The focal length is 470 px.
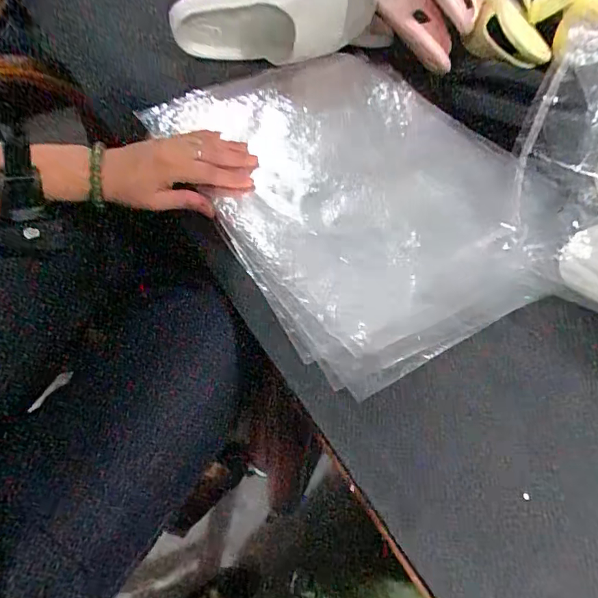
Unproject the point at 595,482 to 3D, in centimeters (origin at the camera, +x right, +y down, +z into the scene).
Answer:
(24.4, 15.1, 39.0)

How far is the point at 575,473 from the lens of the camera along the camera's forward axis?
0.40m

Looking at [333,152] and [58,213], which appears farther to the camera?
[333,152]

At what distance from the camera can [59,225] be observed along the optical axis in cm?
46.6

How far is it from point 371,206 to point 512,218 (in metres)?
0.13

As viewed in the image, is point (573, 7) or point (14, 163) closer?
point (14, 163)

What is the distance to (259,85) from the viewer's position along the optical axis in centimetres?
61.8

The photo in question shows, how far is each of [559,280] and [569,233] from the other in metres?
0.04

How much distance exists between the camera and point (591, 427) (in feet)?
1.24

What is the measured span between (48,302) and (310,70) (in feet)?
1.44

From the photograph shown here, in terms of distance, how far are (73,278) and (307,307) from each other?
0.26m

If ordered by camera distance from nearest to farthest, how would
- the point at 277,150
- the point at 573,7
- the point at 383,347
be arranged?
the point at 383,347, the point at 277,150, the point at 573,7

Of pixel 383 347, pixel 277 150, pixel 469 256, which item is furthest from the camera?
pixel 277 150

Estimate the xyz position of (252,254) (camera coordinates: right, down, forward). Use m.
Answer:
(-0.043, -0.041, 0.441)

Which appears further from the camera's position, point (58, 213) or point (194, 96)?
point (194, 96)

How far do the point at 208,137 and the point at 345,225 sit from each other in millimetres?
192

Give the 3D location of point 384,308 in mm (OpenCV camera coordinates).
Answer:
(70, 8, 391)

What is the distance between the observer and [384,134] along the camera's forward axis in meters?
0.56

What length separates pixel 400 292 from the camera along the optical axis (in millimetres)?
404

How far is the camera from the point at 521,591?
1.405 ft

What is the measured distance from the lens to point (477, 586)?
44.4 centimetres

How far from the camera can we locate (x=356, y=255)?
434 mm

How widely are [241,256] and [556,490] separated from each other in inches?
13.67
